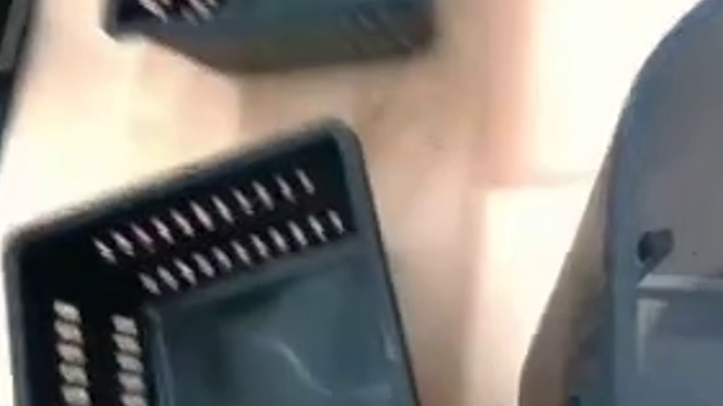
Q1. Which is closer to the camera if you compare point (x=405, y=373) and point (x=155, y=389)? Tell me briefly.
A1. That would be point (x=405, y=373).

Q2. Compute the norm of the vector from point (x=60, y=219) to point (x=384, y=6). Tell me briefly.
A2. Close to 120 mm.

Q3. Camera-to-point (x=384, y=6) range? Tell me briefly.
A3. Close to 284 mm.

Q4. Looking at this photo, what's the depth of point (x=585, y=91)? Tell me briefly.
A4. Roughly 282 mm from the viewpoint.

